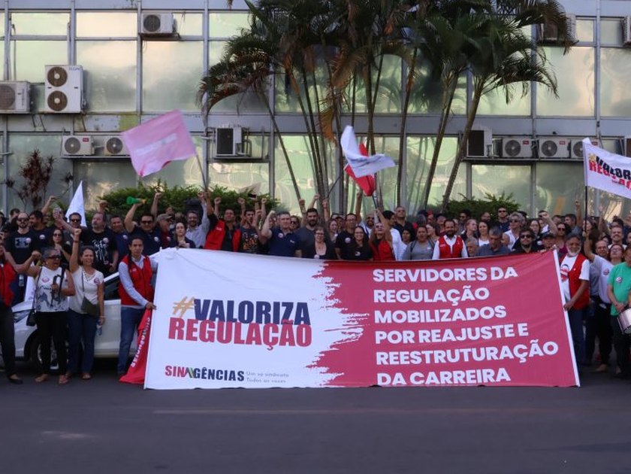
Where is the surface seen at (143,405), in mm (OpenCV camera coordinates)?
(-1787, 1742, 10510)

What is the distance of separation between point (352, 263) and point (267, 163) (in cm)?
1219

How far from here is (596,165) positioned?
48.5 feet

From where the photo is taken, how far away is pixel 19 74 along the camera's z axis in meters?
24.5

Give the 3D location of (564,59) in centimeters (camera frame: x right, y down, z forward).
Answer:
(612, -437, 2455)

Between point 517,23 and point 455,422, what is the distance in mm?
13595

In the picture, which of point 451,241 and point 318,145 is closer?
point 451,241

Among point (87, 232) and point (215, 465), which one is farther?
point (87, 232)

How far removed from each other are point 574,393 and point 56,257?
632 centimetres

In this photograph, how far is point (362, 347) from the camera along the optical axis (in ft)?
38.8

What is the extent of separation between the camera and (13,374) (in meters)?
12.3

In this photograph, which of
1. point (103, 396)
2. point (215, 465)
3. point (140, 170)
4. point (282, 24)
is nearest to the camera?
point (215, 465)

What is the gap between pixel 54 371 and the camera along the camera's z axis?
42.1ft

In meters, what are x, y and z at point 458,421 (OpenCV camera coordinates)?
(1.35, 1.74, 9.48)

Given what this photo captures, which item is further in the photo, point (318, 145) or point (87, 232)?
point (318, 145)

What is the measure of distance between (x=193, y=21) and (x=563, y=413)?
1691 cm

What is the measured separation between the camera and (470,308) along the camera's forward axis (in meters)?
12.1

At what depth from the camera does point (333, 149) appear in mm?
23827

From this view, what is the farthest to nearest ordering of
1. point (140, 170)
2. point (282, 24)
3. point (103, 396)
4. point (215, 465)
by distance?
point (282, 24) → point (140, 170) → point (103, 396) → point (215, 465)

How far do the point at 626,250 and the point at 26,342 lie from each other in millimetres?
7607

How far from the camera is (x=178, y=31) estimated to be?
24.3m

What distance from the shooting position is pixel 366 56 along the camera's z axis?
67.2 ft

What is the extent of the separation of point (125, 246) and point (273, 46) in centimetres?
824
